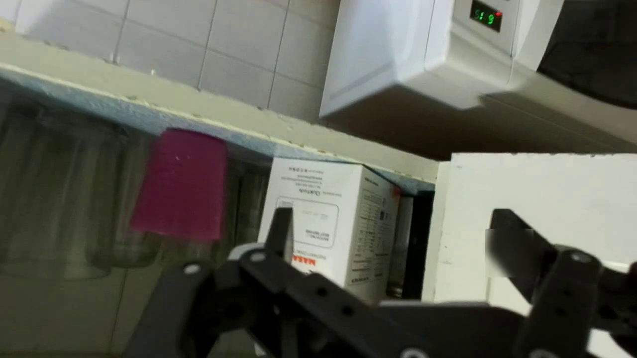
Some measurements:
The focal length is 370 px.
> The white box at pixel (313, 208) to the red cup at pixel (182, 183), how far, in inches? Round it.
4 inches
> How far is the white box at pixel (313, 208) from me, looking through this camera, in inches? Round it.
Close to 13 inches.
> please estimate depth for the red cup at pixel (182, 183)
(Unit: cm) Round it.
Roughly 29 centimetres from the viewpoint.
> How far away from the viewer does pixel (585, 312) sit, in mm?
Its depth is about 84 millimetres.
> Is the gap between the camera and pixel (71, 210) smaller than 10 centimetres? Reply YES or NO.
NO
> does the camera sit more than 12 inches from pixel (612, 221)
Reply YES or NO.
NO
